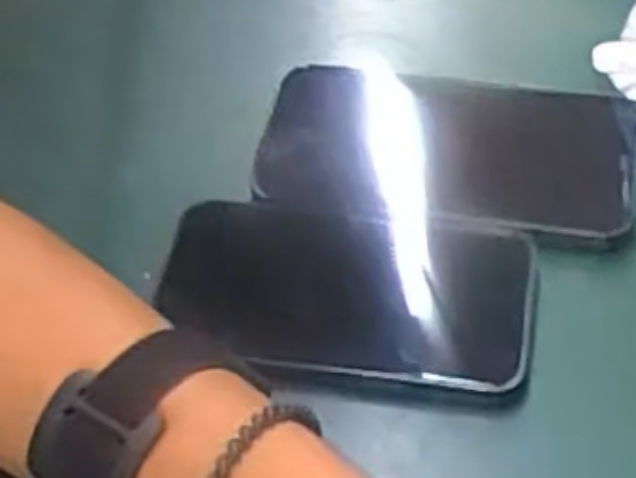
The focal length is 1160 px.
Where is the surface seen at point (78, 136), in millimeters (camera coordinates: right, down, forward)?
(-116, -50, 573)

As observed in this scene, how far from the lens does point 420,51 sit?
0.547 metres

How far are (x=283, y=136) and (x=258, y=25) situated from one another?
0.081m

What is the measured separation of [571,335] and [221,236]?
0.148 m

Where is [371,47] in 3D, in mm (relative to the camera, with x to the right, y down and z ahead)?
(25, -91, 552)

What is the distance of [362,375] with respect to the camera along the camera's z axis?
43.9 centimetres

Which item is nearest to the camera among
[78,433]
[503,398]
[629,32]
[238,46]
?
[78,433]

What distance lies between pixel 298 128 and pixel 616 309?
0.161 metres

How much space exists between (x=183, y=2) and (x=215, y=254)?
17.2 cm

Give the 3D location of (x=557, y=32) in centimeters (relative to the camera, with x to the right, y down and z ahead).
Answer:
(11.1, -9.6, 53.0)

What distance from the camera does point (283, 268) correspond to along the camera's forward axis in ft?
1.564

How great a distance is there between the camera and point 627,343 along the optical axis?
451 mm

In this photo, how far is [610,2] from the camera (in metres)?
0.536

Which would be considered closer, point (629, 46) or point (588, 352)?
point (588, 352)

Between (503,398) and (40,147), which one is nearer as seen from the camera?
(503,398)

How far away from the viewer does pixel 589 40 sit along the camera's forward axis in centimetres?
52.2

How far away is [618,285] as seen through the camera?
0.463 m

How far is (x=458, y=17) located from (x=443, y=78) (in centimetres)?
4.0

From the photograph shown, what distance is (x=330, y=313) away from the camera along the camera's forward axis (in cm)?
46.9

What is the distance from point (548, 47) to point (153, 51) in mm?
196

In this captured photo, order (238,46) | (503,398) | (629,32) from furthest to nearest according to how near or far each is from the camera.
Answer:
(238,46) > (629,32) > (503,398)

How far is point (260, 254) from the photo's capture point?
0.480 metres
